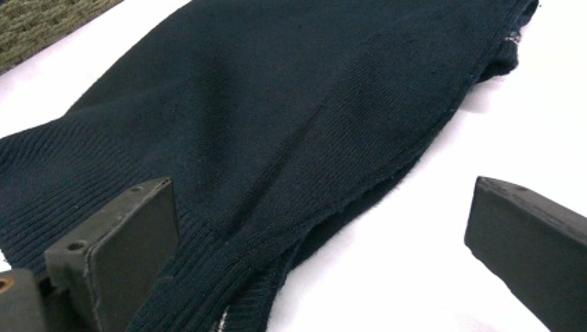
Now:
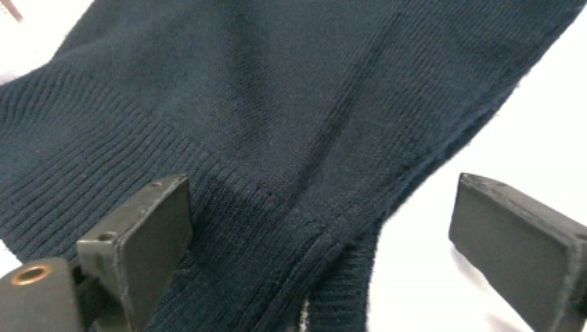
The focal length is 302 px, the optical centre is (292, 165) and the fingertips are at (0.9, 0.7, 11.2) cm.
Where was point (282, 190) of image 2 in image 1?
[220, 228]
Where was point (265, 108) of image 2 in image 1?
[222, 165]
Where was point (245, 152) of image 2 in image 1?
[201, 198]
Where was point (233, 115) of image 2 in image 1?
[197, 169]
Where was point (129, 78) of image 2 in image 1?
[124, 132]
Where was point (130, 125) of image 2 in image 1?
[119, 169]
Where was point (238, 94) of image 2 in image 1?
[204, 153]
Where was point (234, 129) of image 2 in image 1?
[196, 179]
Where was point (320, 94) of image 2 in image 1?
[259, 159]
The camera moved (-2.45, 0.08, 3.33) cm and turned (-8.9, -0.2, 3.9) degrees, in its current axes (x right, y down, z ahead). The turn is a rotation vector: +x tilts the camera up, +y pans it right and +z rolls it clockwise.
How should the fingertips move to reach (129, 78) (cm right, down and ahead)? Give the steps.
Same point in image 1: (124, 132)
Lens distortion: small
Without the rotation = (124, 132) rotated by (8.9, 0.2, -3.9) degrees = (117, 95)
Disparity in y = 95 - 78 = 17 px
Pixels from centre = 95 - 165 = -70 px
Depth = (focal length · move down - pixels from centre · move ahead) / disparity = (302 · 0.08 - (-70) · 3.33) / 17 = (24.16 - (-233.1)) / 17 = 257.26 / 17 = 15.1 cm
Right of the camera = (x - centre x) · depth / focal length = (129 - 292) · 15.1 / 302 = -8.1 cm
Down from the camera = (y - centre y) · depth / focal length = (78 - 165) · 15.1 / 302 = -4.4 cm
Offset = (right, down, depth) - fingertips = (-8.1, -4.4, 15.1) - (0.9, 0.7, 11.2) = (-9.0, -5.1, 3.9) cm
Would the fingertips close on that exact spot? no
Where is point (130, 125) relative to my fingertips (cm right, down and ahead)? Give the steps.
Same point in image 1: (119, 169)
Lens distortion: small
Without the rotation = (119, 169) rotated by (8.9, 0.2, -3.9) degrees = (118, 134)
Disparity in x = 118 - 130 = -12 px
Pixels from centre = 118 - 292 = -174 px
Depth = (focal length · move right - pixels from centre · move ahead) / disparity = (302 · (-2.45) - (-174) · 3.33) / (-12) = (-739.9 - (-579.42)) / (-12) = -160.48 / (-12) = 13.4 cm
Right of the camera = (x - centre x) · depth / focal length = (130 - 292) · 13.4 / 302 = -7.2 cm
Down from the camera = (y - centre y) · depth / focal length = (125 - 165) · 13.4 / 302 = -1.8 cm
Offset = (right, down, depth) - fingertips = (-7.2, -1.8, 13.4) - (0.9, 0.7, 11.2) = (-8.1, -2.5, 2.2) cm
Would the fingertips close on that exact spot? no
